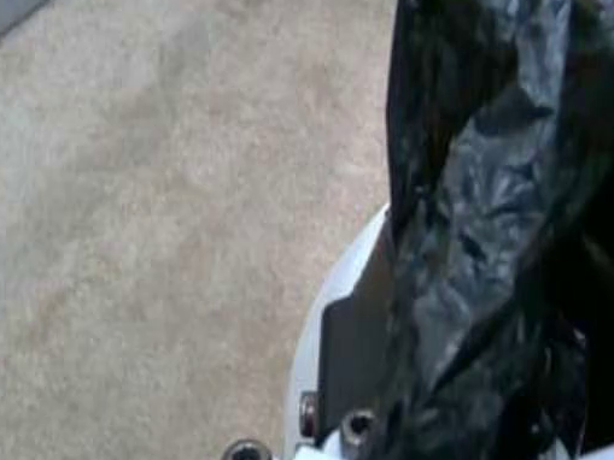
Operator: From where the camera sits, does point (x=220, y=273) lie nearer than point (x=95, y=456)? Return JSON.
Robot: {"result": false}
Operator: Tell me the distance from the viewpoint to point (x=115, y=388). Measure in cm. Return JSON.
Robot: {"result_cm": 43.0}
Operator: Estimate the camera's range to point (x=104, y=228). Measure in cm. Return JSON.
Robot: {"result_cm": 50.9}
Operator: Straight-line distance, point (x=188, y=112) to point (x=220, y=273) (cm)? Return JSON.
Robot: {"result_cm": 16.2}
Operator: Is point (x=350, y=95) nearer the camera than point (x=88, y=276) is? Return JSON.
Robot: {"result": false}
